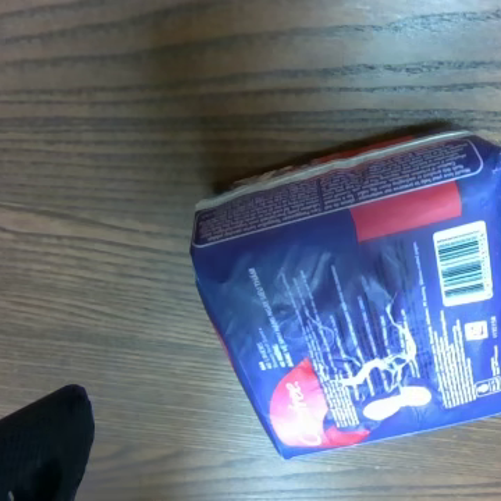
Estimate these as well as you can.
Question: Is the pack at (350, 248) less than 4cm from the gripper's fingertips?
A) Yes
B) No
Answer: B

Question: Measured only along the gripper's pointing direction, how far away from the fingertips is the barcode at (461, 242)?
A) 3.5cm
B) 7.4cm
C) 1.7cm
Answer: B

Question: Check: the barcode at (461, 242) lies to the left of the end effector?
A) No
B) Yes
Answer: A

